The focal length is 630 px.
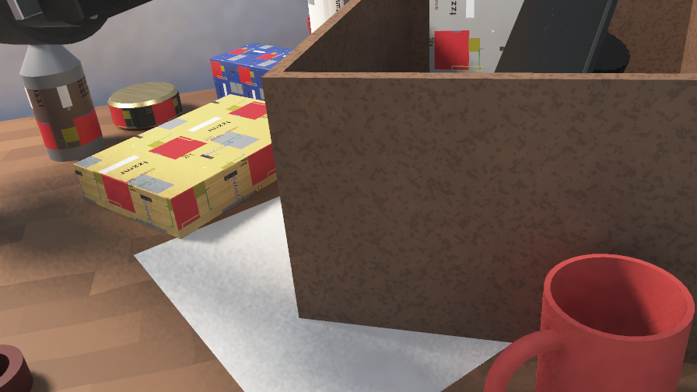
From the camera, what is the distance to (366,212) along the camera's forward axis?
37.0 centimetres

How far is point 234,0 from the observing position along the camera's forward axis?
0.860 metres

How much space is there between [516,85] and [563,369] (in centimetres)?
13.8

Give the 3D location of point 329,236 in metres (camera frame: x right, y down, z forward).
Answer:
(-0.012, 0.025, 0.386)

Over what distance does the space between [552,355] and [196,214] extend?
334mm

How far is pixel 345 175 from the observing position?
1.186ft

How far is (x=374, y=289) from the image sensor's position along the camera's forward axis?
1.304ft

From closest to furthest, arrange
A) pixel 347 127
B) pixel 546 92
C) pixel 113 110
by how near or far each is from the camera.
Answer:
1. pixel 546 92
2. pixel 347 127
3. pixel 113 110

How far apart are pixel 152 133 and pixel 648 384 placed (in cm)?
51.2

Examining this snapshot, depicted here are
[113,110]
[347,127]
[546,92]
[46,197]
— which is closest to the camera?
[546,92]

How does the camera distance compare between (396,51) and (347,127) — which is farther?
(396,51)

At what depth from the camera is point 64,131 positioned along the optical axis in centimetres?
67.9

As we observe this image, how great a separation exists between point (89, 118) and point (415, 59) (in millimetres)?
371

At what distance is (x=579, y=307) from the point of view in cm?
33.7

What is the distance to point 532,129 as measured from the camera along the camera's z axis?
31.9 centimetres

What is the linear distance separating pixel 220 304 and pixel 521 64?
266 mm

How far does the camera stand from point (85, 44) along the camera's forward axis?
0.842 metres

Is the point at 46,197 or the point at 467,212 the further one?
the point at 46,197

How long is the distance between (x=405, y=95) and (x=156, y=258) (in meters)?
0.277

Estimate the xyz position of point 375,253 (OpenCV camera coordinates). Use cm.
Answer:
(1.6, 3.5, 38.3)

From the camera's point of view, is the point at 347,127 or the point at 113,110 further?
the point at 113,110

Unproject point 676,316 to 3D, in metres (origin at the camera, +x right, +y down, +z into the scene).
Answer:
(0.157, 0.058, 0.301)

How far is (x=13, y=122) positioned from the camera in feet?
2.699
